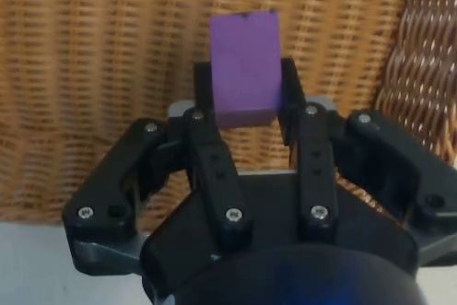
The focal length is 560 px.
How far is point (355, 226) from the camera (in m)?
0.137
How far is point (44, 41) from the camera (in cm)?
31.4
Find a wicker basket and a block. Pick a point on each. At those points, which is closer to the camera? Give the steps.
Wicker basket: at (17, 51), depth ≈ 31.7 cm
Block: at (245, 39), depth ≈ 20.4 cm
Compare the depths: 20.4 < 31.7
Closer: block
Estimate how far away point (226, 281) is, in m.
0.116
